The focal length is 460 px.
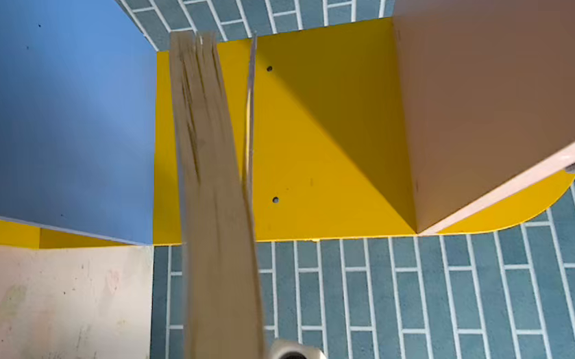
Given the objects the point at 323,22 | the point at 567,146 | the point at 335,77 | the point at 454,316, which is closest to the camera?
the point at 567,146

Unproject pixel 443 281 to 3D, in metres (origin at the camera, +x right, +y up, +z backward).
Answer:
(0.243, -0.153, -0.815)

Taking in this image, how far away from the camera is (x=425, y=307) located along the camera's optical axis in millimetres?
809

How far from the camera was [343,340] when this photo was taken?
0.808m

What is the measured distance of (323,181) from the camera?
44.5cm

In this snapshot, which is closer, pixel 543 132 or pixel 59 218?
pixel 543 132

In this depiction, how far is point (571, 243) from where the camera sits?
81.2 centimetres

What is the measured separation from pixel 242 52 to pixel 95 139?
19.0 centimetres

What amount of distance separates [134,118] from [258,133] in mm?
123

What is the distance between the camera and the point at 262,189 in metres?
0.452

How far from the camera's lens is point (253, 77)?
46.5 centimetres

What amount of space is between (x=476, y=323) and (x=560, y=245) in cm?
17.6

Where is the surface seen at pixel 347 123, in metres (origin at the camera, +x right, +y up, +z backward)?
(0.052, 0.050, -0.452)

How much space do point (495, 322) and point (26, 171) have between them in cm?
74.3

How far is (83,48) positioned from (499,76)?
0.286 meters

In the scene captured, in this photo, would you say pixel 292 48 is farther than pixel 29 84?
Yes

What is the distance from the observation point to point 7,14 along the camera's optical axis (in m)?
0.250

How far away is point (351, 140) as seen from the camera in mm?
449

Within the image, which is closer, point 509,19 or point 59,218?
point 509,19

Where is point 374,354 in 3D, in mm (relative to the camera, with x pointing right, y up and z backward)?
(131, -263, -799)

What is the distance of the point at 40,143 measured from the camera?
0.280 metres

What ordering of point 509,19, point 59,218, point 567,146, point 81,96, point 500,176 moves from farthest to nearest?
point 81,96 > point 59,218 > point 500,176 > point 509,19 > point 567,146

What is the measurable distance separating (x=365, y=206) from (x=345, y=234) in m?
0.030
